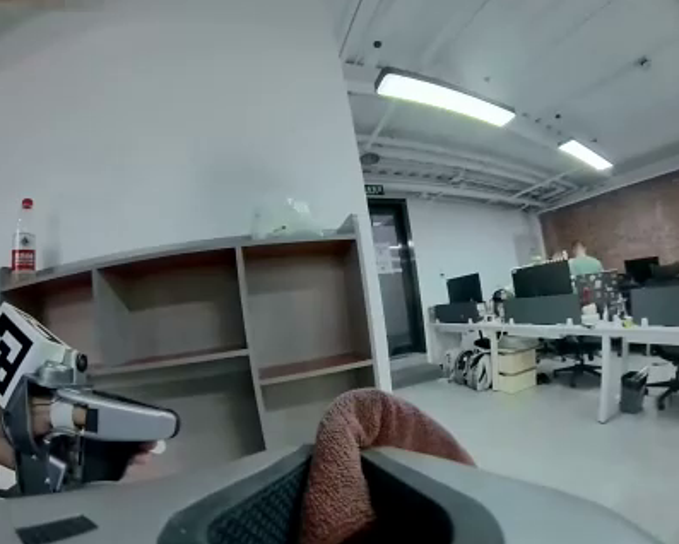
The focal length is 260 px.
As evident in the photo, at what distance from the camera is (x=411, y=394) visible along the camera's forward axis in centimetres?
286.7

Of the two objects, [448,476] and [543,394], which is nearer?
[448,476]

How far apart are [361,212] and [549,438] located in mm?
2132

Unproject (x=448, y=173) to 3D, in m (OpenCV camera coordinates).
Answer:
(1.626, -1.510, 3.745)

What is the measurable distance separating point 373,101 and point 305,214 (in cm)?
235.8

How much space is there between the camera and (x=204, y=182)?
2.185 ft

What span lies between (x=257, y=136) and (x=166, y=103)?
1.091 feet

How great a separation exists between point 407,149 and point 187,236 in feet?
10.190

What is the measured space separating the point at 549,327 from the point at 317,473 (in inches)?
103.08

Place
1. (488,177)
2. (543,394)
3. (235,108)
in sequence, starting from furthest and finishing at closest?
(488,177) > (543,394) > (235,108)

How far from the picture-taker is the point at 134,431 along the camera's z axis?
0.484 ft

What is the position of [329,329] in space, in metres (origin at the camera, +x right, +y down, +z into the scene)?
(-0.027, 0.151, 0.671)

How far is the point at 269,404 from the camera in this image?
0.587m

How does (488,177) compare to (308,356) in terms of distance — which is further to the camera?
(488,177)

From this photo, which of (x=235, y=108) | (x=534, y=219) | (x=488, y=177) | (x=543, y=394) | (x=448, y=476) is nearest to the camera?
(x=448, y=476)

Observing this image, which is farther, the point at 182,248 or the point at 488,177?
the point at 488,177

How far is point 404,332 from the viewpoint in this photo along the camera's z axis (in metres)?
3.586

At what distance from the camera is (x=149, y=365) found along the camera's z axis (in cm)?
45.6

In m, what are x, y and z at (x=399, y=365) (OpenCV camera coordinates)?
(0.836, 1.258, 3.336)

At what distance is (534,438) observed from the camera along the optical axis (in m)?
1.439

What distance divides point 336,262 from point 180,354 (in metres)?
0.476

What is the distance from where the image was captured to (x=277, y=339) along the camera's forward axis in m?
0.630

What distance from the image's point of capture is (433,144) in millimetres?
3025
